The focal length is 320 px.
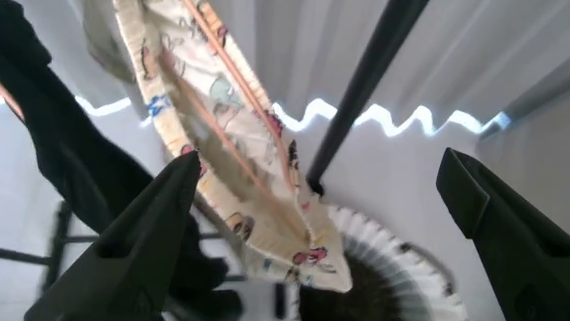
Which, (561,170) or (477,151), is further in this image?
(477,151)

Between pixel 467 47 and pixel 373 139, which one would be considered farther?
pixel 373 139

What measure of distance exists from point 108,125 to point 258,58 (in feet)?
2.125

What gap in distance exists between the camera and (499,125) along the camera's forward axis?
1.313 meters

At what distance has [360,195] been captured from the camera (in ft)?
4.078

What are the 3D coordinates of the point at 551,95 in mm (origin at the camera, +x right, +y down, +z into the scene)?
(960, -233, 1103)

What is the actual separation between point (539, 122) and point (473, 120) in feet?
0.851

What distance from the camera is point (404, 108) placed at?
4.210ft

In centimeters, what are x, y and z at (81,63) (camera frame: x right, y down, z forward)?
(-64.0, -30.7, 102.6)

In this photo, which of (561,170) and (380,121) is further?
(380,121)

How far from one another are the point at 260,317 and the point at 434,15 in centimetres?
105.0

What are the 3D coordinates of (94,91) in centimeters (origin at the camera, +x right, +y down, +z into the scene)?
(-67.6, -24.4, 115.7)

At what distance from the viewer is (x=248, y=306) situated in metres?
1.043

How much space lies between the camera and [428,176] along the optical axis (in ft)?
4.247

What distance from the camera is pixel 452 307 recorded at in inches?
26.95

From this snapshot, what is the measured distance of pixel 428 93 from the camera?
3.912ft

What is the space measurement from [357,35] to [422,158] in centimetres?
64.6

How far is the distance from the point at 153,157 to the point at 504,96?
1.350 metres

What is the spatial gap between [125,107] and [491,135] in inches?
59.13

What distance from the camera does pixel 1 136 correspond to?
3.774 ft

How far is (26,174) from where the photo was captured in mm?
1119
